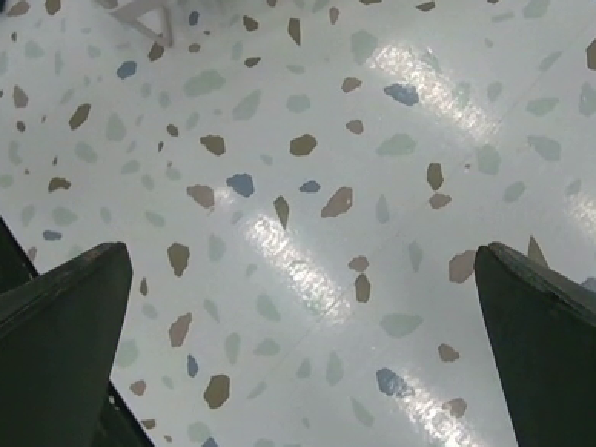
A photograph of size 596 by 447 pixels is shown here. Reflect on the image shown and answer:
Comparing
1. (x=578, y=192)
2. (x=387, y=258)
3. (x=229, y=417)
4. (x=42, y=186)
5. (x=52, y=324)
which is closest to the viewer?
(x=52, y=324)

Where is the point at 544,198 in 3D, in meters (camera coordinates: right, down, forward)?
(0.114, -0.012, 0.278)

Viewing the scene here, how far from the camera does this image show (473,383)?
0.918 feet

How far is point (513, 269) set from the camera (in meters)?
0.125

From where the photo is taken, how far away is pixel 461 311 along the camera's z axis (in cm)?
28.6

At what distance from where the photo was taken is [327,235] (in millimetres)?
318

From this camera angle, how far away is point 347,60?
328mm

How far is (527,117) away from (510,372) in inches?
7.50

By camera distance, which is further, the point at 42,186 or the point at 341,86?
the point at 42,186

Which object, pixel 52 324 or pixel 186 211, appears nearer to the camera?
pixel 52 324

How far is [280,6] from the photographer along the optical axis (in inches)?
13.79

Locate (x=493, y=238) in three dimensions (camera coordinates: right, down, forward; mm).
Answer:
(92, 7, 285)

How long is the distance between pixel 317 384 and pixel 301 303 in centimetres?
4.1

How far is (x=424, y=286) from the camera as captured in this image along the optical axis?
29.5 centimetres

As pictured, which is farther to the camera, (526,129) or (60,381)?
(526,129)

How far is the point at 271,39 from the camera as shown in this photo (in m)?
0.349

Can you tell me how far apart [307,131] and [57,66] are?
0.659 feet

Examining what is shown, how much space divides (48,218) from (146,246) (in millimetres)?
83

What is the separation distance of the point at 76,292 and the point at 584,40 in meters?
0.262

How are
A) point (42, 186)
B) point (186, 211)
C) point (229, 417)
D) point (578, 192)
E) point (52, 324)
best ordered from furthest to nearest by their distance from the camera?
point (42, 186) → point (186, 211) → point (229, 417) → point (578, 192) → point (52, 324)

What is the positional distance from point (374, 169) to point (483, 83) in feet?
0.228

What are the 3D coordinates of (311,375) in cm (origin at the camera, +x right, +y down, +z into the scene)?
(0.7, 7.6, 31.1)

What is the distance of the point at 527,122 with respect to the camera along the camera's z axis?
11.24 inches
